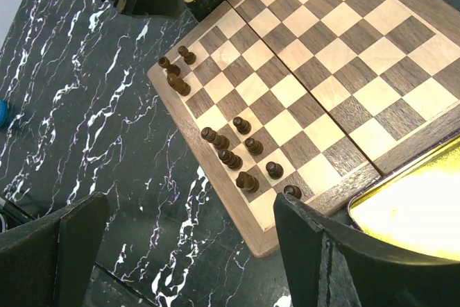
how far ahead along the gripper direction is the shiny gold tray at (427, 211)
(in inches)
Approx. 2.2 inches

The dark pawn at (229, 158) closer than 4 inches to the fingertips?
No

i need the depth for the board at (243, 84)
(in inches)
Approx. 13.8 inches

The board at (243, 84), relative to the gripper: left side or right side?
Right

